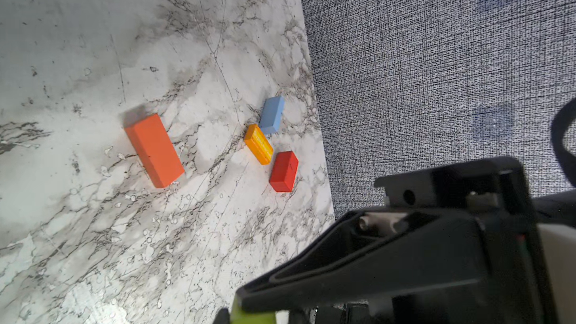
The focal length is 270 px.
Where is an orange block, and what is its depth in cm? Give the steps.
Pixel: (148, 136)
Edges: (141, 159), (172, 143)
Size in pixels = √((172 − 141)² + (159 − 143)²) = 35 px
Physical size ≈ 3.1 cm
Depth = focal length × physical size ÷ size in pixels = 270 × 3.1 ÷ 35 = 23.9 cm
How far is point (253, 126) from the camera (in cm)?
38.6
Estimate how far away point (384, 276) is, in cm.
8.2
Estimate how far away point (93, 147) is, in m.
0.21
